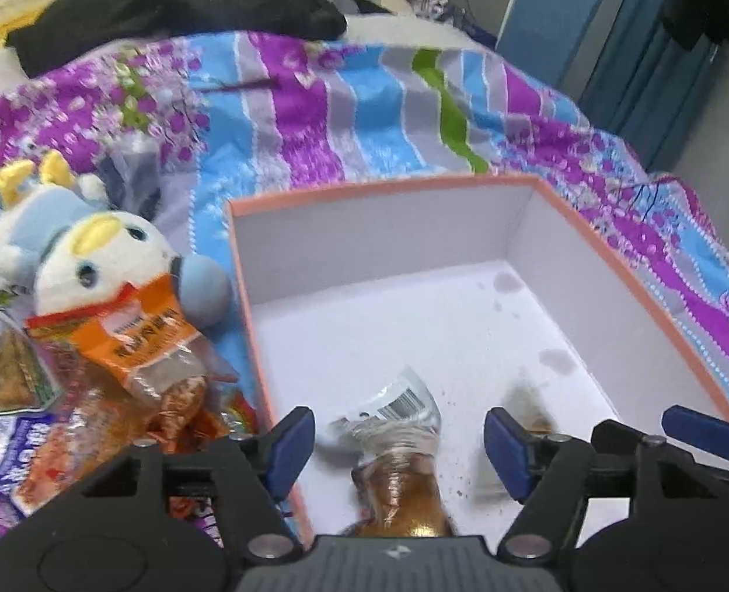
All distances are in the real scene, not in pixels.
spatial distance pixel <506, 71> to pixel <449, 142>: 0.225 m.
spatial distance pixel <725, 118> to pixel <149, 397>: 2.398 m.
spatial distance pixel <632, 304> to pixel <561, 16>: 1.524 m.
